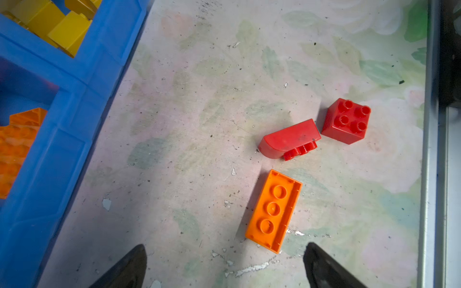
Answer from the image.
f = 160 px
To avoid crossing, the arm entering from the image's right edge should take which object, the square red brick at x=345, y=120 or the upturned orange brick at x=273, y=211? the square red brick
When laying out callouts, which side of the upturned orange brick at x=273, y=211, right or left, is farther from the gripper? right
